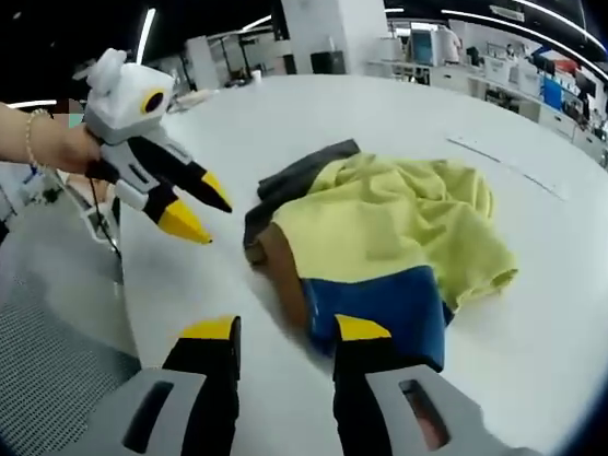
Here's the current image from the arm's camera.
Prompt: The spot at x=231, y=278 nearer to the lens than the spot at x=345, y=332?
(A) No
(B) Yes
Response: A

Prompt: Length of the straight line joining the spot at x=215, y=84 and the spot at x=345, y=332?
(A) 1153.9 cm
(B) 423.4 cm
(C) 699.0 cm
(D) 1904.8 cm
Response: C

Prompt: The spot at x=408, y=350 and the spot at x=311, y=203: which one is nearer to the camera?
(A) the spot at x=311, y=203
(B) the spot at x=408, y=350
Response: B

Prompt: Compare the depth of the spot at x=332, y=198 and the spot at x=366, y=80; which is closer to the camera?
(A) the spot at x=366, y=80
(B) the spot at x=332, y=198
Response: B

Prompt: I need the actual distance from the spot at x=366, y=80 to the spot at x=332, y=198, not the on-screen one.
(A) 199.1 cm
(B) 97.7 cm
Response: B

